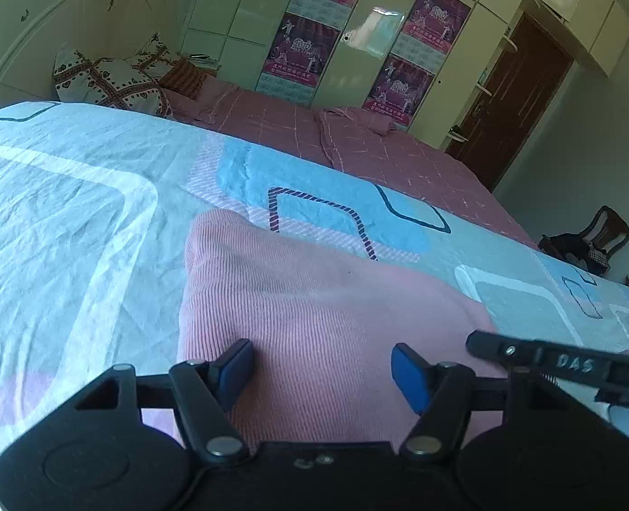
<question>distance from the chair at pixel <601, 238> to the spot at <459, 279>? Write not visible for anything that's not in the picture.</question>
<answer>2.76 m</answer>
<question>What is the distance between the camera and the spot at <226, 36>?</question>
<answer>1.85 m</answer>
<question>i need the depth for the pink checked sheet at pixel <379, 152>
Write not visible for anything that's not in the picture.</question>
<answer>1.41 m</answer>
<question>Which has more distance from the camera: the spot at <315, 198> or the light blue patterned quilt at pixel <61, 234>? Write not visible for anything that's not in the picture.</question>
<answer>The spot at <315, 198></answer>
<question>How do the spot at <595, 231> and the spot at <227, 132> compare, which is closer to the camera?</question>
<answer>The spot at <227, 132></answer>
